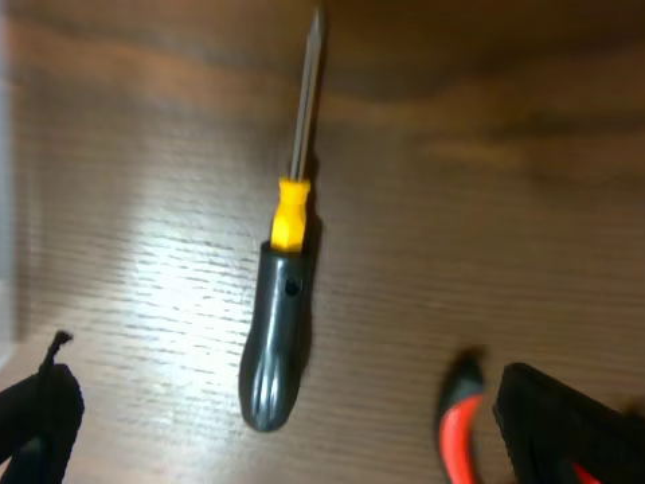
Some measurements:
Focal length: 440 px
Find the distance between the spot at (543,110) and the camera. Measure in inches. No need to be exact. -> 6
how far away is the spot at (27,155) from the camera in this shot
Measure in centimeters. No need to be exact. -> 15
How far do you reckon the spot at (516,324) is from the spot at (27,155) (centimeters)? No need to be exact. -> 19
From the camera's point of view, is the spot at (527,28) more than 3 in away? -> yes
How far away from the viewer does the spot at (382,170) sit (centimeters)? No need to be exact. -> 15
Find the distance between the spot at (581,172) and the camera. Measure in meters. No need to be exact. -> 0.15
